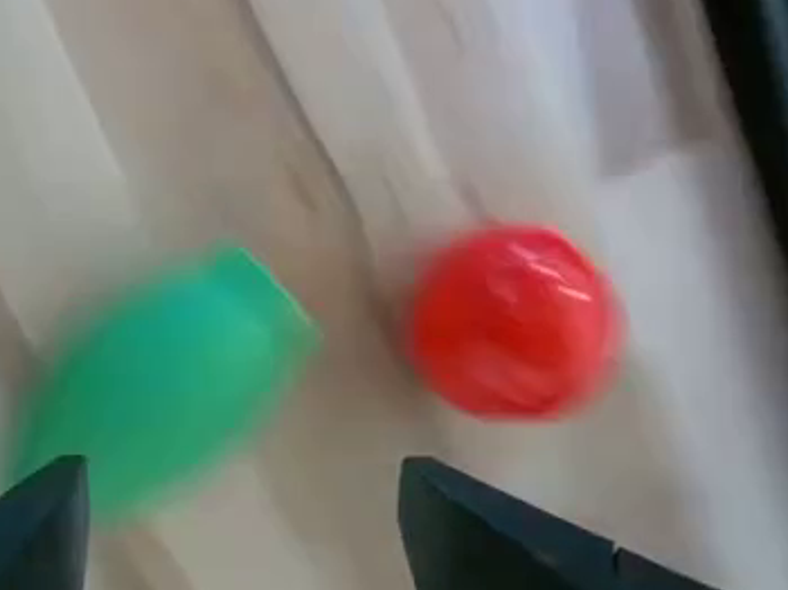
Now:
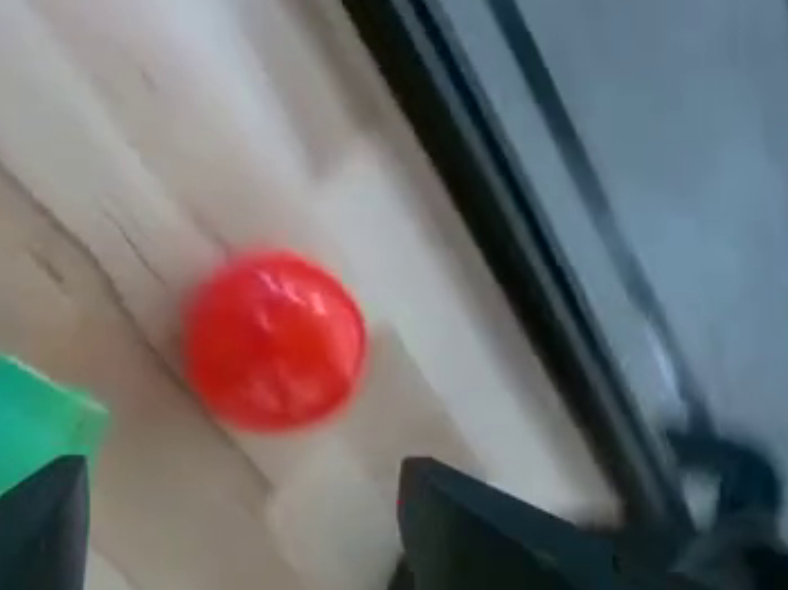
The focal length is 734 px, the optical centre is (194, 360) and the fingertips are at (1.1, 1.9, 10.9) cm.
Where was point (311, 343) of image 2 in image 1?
[549, 320]
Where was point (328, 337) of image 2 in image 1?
[570, 318]
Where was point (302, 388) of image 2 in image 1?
[523, 373]
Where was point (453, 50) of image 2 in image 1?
out of view
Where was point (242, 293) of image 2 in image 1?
[488, 259]
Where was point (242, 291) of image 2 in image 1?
[489, 257]
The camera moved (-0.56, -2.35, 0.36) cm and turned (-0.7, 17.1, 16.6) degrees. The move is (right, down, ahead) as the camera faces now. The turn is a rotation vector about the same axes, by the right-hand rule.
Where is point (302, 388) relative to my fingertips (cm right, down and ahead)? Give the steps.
Same point in image 1: (523, 373)
Lens distortion: small
With the camera's turn undone = (523, 373) rotated by (0.7, -17.1, -16.6) degrees = (277, 306)
Parallax in y = 306 - 388 = -82 px
Pixels from centre = 306 - 360 = -54 px
Depth = (focal length * move down - pixels from centre * move ahead) / parallax = (734 * (-2.35) - (-54) * 0.36) / (-82) = (-1724.9 - (-19.44)) / (-82) = -1705.46 / (-82) = 20.8 cm
Right of the camera = (x - centre x) * depth / focal length = (302 - 194) * 20.8 / 734 = 3.1 cm
Down from the camera = (y - centre y) * depth / focal length = (388 - 360) * 20.8 / 734 = 0.8 cm
From the fingertips = (right, down, depth) - fingertips = (3.1, 0.8, 20.8) - (1.1, 1.9, 10.9) = (2.0, -1.1, 9.9) cm
Would the fingertips close on that exact spot? no
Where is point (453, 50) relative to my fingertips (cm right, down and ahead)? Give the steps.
Same point in image 1: out of view, so can't triangulate
Depth by eye ≈ 25.9 cm
Right of the camera = (x - centre x) * depth / focal length = (453 - 194) * 25.9 / 734 = 9.1 cm
Down from the camera = (y - centre y) * depth / focal length = (50 - 360) * 25.9 / 734 = -10.9 cm
From the fingertips = (right, down, depth) - fingertips = (9.1, -10.9, 25.9) - (1.1, 1.9, 10.9) = (8.0, -12.8, 15.0) cm
Would the fingertips close on that exact spot? no
